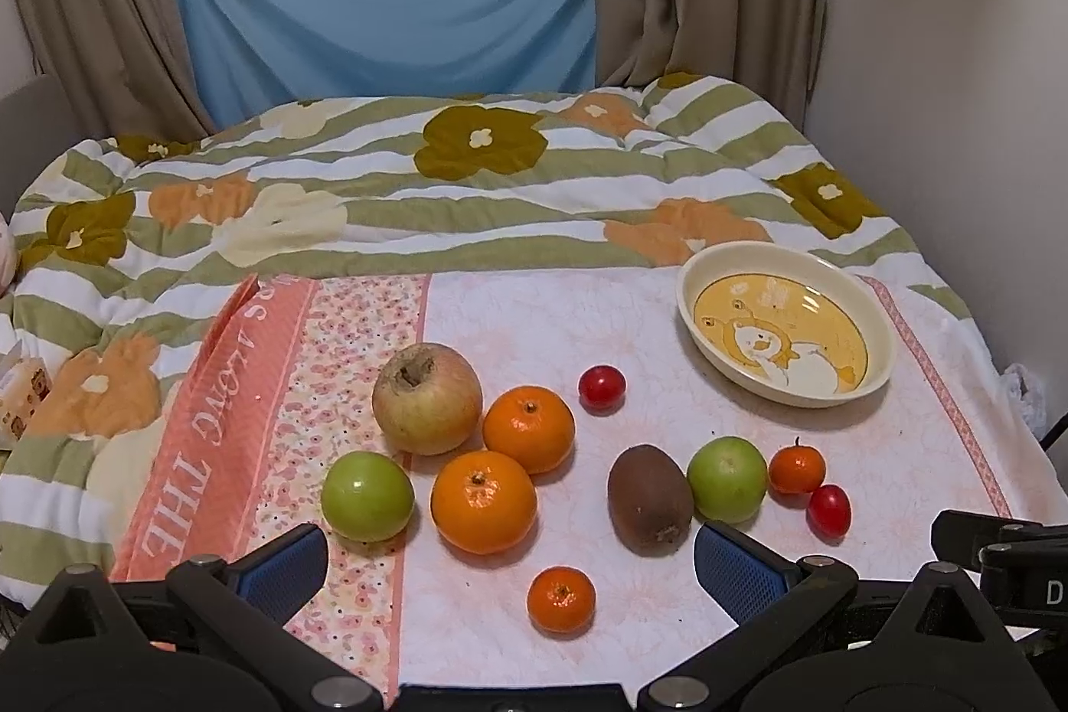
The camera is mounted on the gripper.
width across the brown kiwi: 5.1 cm
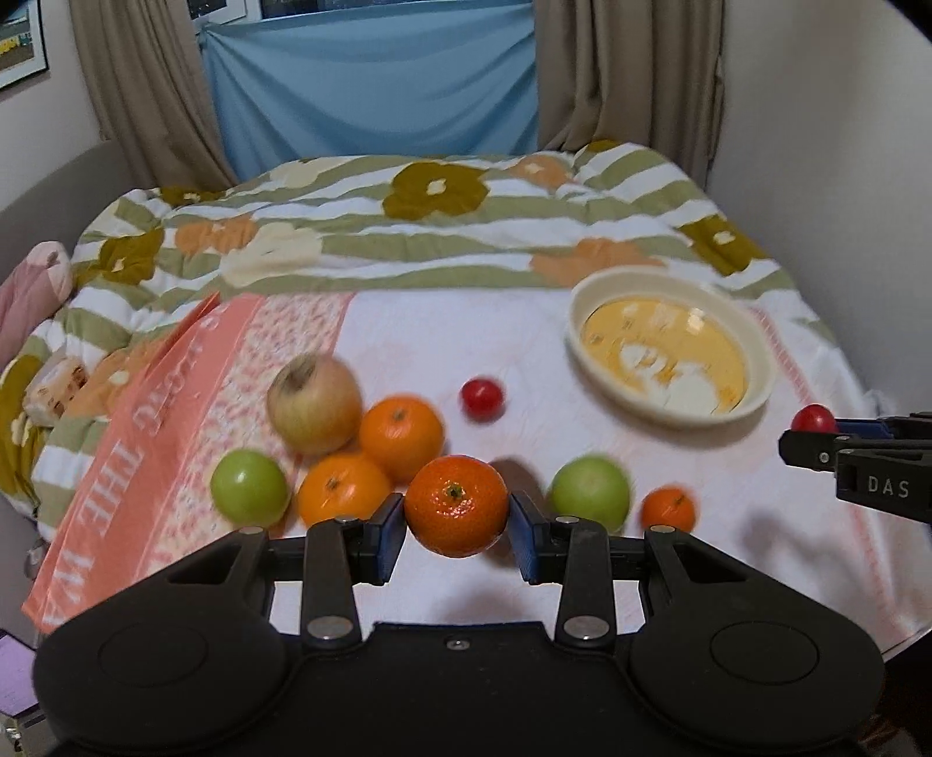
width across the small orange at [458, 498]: 3.5 cm
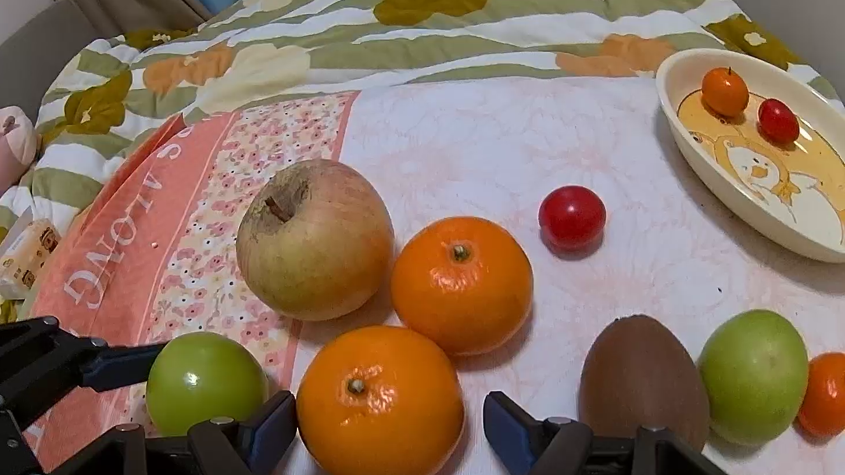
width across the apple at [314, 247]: 6.8 cm
